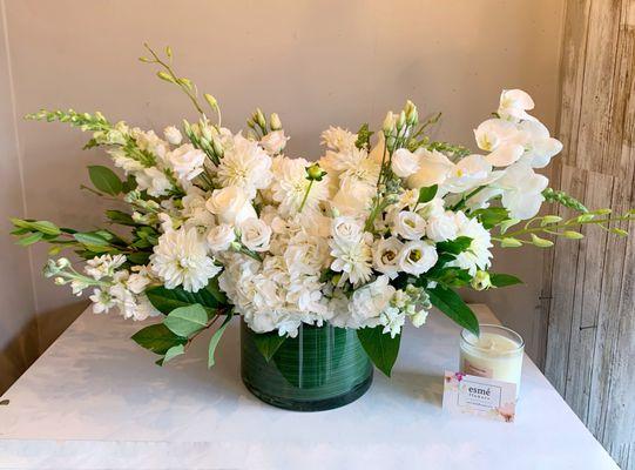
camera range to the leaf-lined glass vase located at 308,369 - 1055 mm.
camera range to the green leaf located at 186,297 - 1009 mm.
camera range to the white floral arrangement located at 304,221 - 976 mm.
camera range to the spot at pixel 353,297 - 968 mm.
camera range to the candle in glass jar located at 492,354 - 1056 mm.
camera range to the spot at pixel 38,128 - 1339 mm.
